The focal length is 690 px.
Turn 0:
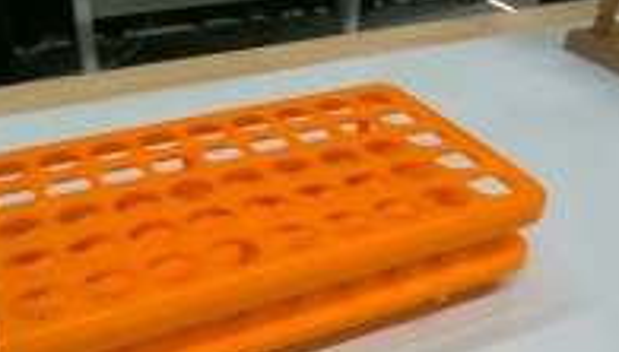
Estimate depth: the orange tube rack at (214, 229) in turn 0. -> 0.254 m
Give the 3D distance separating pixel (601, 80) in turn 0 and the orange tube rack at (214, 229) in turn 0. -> 0.362 m
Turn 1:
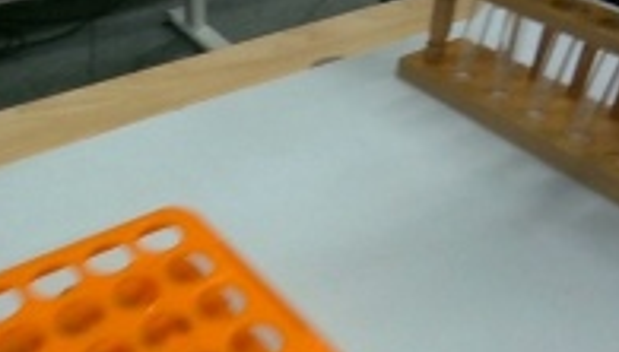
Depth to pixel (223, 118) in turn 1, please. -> 0.441 m
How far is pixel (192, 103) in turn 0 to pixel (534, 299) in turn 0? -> 0.253 m
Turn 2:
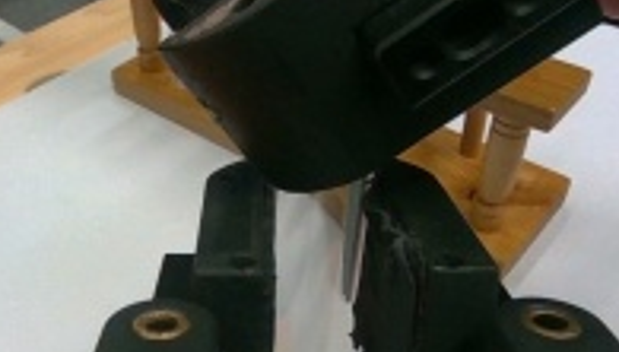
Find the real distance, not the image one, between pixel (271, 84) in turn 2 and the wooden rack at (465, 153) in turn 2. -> 0.272 m
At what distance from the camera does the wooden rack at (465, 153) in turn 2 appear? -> 0.330 m
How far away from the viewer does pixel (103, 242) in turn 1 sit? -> 0.268 m
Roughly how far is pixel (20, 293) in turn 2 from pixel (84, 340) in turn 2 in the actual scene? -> 0.040 m
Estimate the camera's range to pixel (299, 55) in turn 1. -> 0.562 m
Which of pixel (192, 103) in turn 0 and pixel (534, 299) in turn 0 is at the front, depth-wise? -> pixel (534, 299) in turn 0
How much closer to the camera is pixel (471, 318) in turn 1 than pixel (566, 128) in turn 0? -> 0.128 m
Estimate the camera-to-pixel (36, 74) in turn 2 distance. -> 0.448 m
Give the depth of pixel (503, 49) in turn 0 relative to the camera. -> 0.558 m
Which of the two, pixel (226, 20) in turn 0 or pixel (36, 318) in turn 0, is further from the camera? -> pixel (226, 20) in turn 0
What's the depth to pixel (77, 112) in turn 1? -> 0.475 m
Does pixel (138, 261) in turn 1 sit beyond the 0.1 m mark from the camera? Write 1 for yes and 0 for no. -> 1
